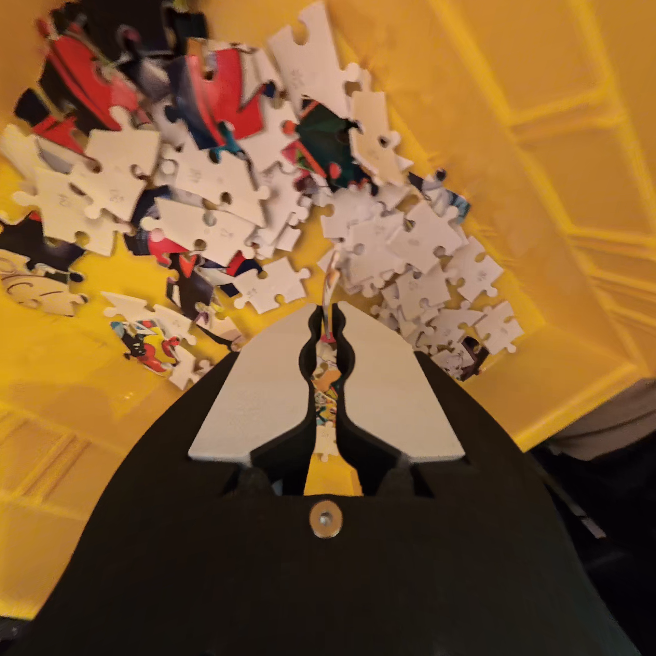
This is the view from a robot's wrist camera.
Prompt: How far does the spot at (290, 15) lie from the point of view of this shot?
Response: ~4.0 inches

Prompt: Which has the larger distance to the camera, the spot at (185, 408) or the spot at (408, 604)?
Response: the spot at (185, 408)

Prompt: Depth difference? the spot at (256, 15) vs. the spot at (281, 464).
Response: ~1.2 inches

Prompt: Judging from the image, how far is the spot at (256, 15) from the spot at (408, 604)?
Response: ~6.6 inches

Prompt: Which lies at a shorter distance from the camera: the spot at (383, 442) or the spot at (26, 88)?
Response: the spot at (383, 442)

